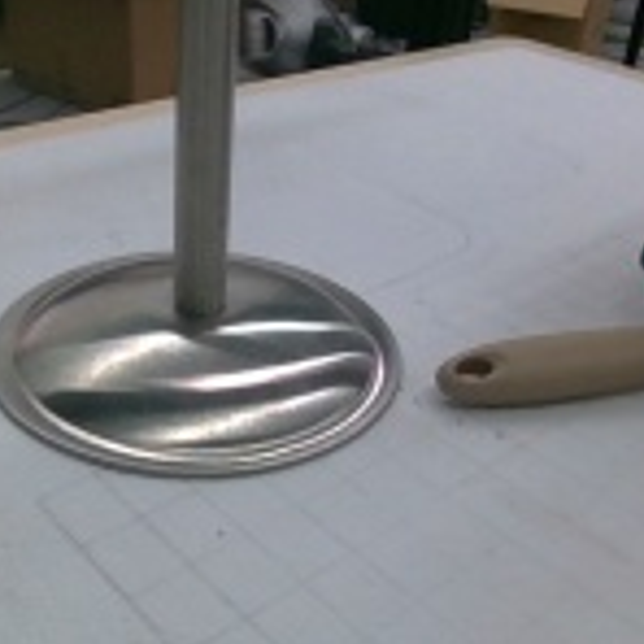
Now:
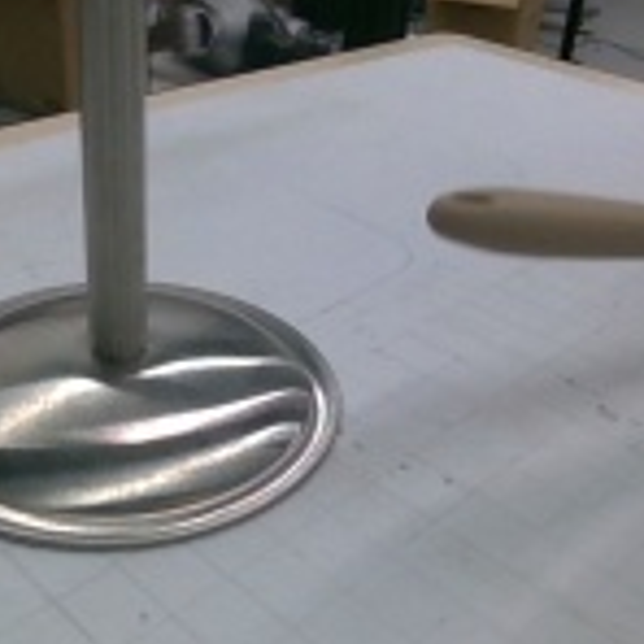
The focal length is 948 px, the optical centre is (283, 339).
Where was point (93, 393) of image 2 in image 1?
[176, 345]
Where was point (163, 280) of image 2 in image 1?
[240, 251]
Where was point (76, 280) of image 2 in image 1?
[160, 247]
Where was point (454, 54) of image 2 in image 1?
[518, 56]
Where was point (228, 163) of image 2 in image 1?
[298, 150]
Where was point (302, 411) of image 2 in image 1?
[365, 370]
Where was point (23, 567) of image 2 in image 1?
[114, 488]
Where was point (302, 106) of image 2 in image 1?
[369, 101]
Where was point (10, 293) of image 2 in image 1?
[98, 258]
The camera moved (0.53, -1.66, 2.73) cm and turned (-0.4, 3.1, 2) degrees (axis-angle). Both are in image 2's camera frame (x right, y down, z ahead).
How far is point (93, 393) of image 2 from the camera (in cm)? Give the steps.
Same point in image 1: (176, 345)
Lens distortion: small
With the camera's turn undone = (176, 345) rotated by (0.4, -3.1, -2) degrees = (124, 343)
Shift in y = 343 - 393 = -50 px
Pixels from centre = 343 - 339 = 4 px
Depth = (focal length × move down - pixels from centre × move ahead) / shift = (948 × (-1.66) - 4 × 2.73) / (-50) = (-1573.68 - 10.92) / (-50) = -1584.6 / (-50) = 31.7 cm
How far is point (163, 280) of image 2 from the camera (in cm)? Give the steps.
Same point in image 1: (240, 251)
Lens distortion: small
With the camera's turn undone = (240, 251) rotated by (0.4, -3.1, -2) degrees = (185, 246)
Shift in y = 246 - 280 = -34 px
Pixels from centre = 246 - 339 = -93 px
Depth = (focal length × move down - pixels from centre × move ahead) / shift = (948 × (-1.66) - (-93) × 2.73) / (-34) = (-1573.68 - (-253.89)) / (-34) = -1319.79 / (-34) = 38.8 cm
